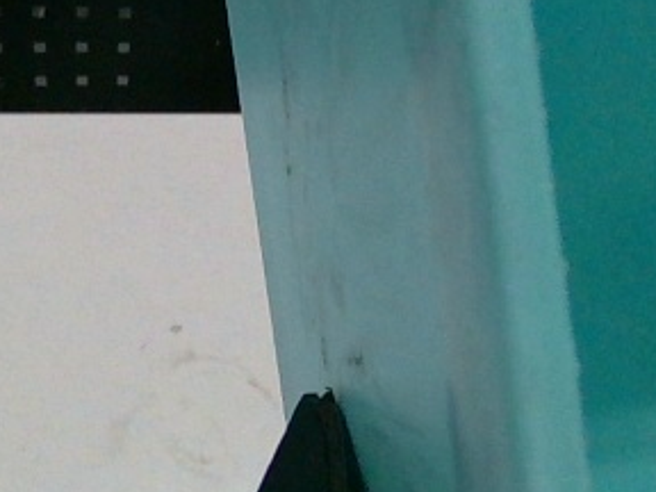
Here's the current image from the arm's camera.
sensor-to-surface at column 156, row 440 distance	33.0 cm
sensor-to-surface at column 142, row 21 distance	63.6 cm
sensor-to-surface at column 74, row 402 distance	33.6 cm
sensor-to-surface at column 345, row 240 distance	9.1 cm
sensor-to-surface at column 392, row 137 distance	7.1 cm
